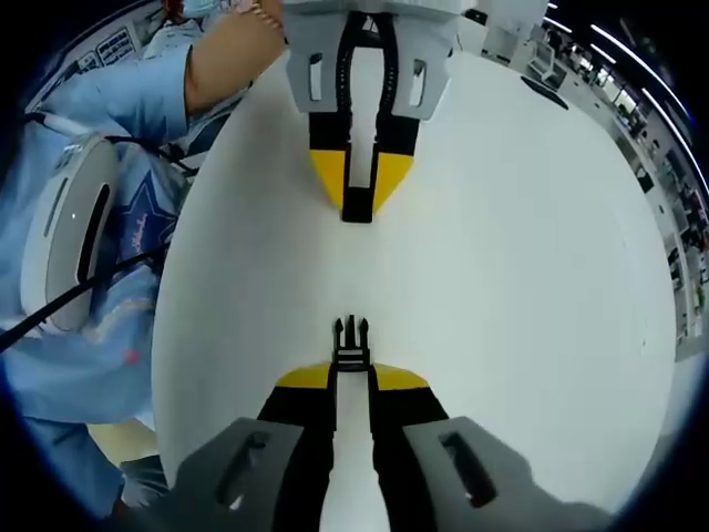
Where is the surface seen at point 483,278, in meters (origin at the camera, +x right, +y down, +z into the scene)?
(0.090, 0.009, 0.145)

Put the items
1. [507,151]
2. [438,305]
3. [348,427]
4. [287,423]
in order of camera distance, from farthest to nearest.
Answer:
[507,151] > [438,305] > [348,427] > [287,423]

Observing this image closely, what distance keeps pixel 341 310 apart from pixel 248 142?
0.603ft

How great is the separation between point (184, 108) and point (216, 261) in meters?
0.205

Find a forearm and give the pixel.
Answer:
(228, 51)

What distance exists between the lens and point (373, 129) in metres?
0.195

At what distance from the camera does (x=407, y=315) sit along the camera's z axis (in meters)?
0.137

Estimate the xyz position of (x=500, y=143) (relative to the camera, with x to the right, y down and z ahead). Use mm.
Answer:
(166, -138, 200)

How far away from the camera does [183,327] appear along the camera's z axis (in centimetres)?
12.9

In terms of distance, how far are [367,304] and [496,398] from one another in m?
0.112

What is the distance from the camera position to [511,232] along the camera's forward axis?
15.9cm

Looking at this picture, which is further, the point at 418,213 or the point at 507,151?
the point at 507,151

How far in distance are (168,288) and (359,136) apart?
0.679 ft

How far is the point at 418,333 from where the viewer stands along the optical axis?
13.3cm

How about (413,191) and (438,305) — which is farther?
(413,191)

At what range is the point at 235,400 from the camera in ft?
0.376

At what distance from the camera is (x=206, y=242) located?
0.152 metres

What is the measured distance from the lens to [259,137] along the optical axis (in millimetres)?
191
